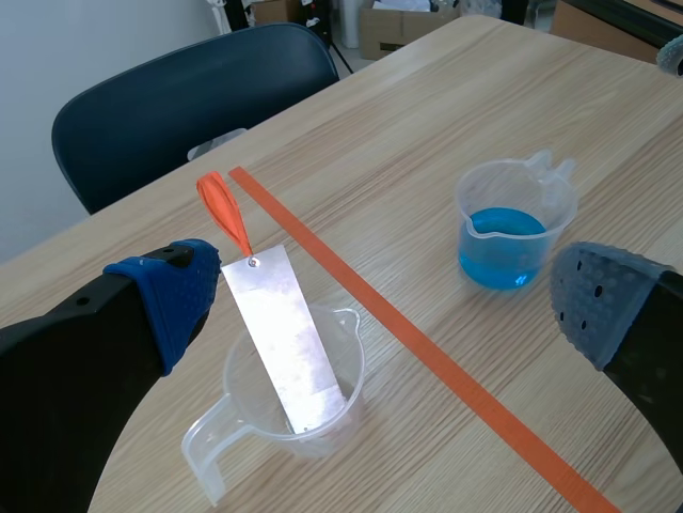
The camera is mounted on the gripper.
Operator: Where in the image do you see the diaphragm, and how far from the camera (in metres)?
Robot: The camera can't see the diaphragm from here.
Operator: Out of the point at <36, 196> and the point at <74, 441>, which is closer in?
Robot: The point at <74, 441> is nearer.
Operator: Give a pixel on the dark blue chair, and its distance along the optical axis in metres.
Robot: <181, 102>, 0.632 m
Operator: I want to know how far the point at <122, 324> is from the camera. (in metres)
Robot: Depth: 0.082 m.
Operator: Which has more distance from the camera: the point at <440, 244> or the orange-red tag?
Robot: Looks like the point at <440, 244>.
